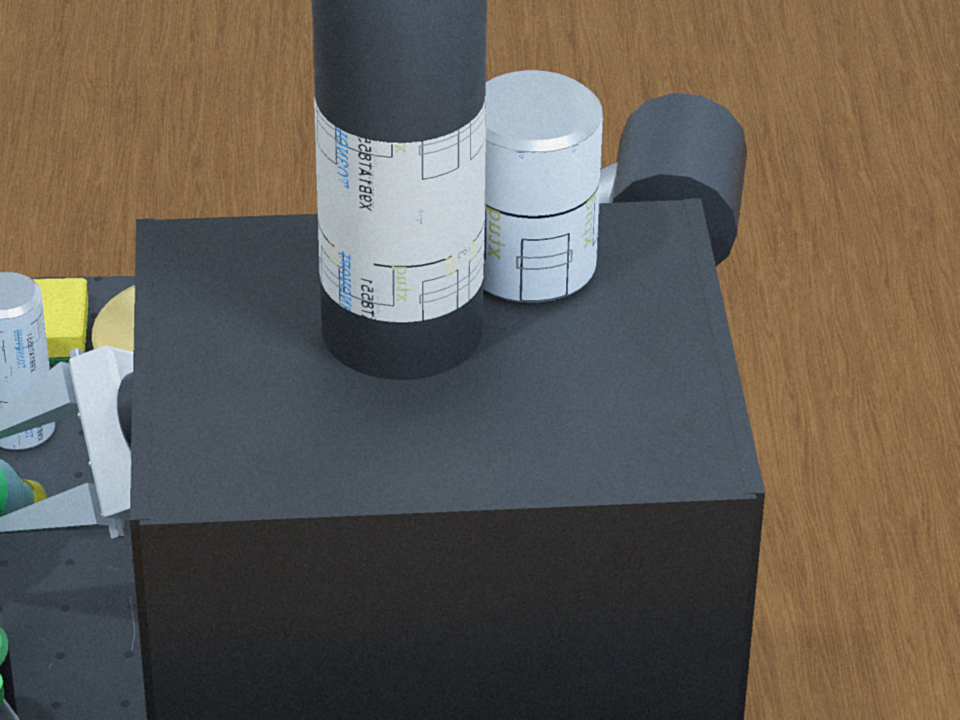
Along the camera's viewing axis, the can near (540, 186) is 1.62 meters out.
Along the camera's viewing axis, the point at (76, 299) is 2.36 meters out.
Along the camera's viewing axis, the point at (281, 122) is 4.14 meters out.
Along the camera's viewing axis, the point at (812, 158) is 4.09 meters out.
